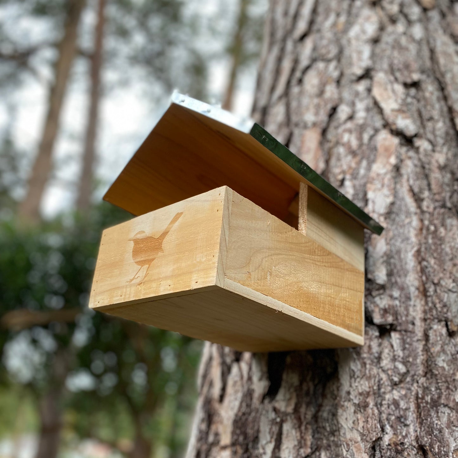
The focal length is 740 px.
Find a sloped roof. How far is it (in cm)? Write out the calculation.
Location: (216, 164)
Opposite edges: (135, 152), (383, 228)
Span in the image = √((383 − 135)² + (228 − 152)²) = 259 px
Actual span ≈ 26.5 cm
Distance from the camera = focal length × actual span / span in the image = 740 × 26.5 / 259 = 75.7 cm
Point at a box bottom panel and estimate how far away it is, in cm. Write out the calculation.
Location: (235, 321)
Opposite edges: (105, 310), (362, 341)
Span in the image = √((362 − 105)² + (341 − 310)²) = 259 px
Actual span ≈ 23.9 cm
Distance from the camera = focal length × actual span / span in the image = 740 × 23.9 / 259 = 68.3 cm
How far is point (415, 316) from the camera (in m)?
0.772
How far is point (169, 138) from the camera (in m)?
0.753
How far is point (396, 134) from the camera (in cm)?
89.7
